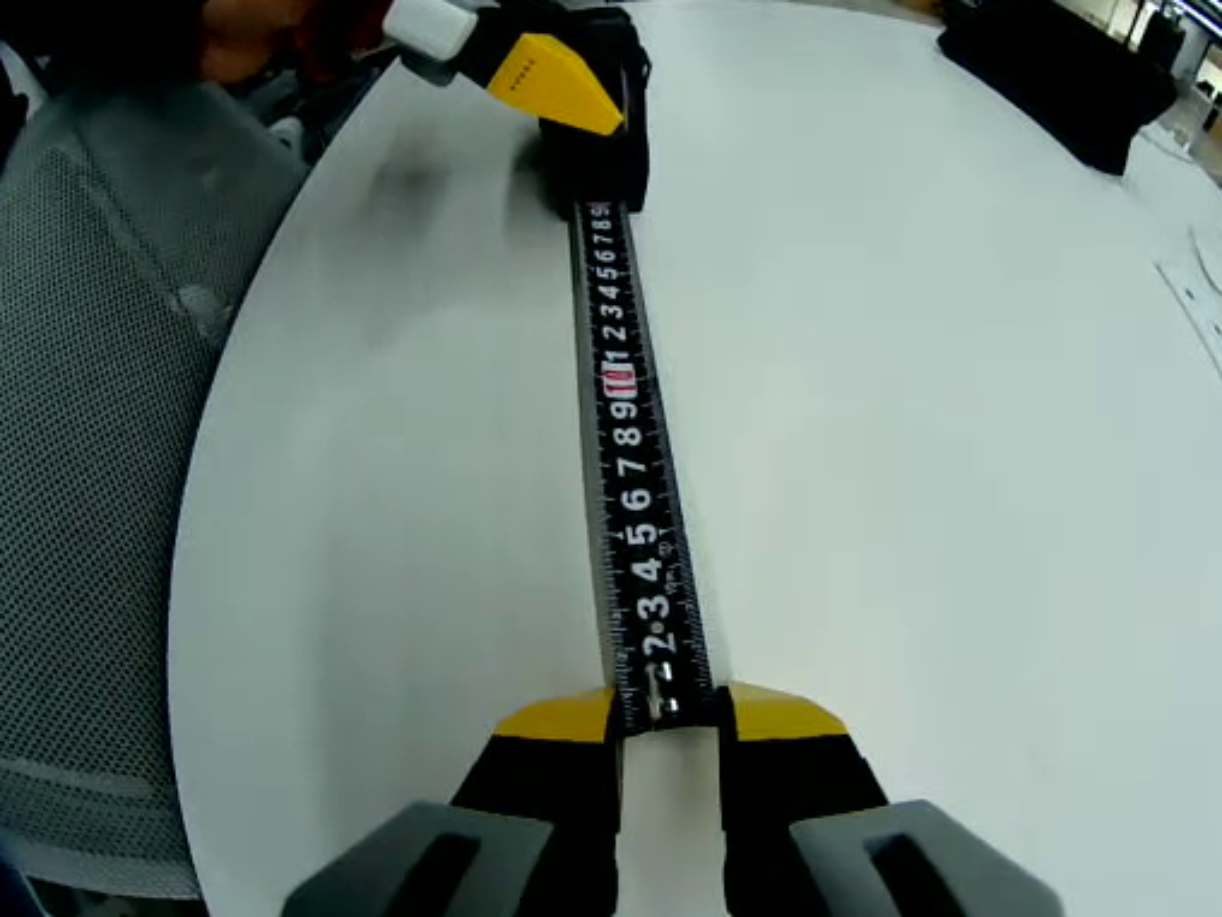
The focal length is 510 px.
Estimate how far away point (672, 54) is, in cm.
29.8
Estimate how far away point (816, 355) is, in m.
0.169
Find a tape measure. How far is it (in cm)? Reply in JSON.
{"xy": [648, 602], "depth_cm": 12.0}
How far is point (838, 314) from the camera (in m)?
0.177
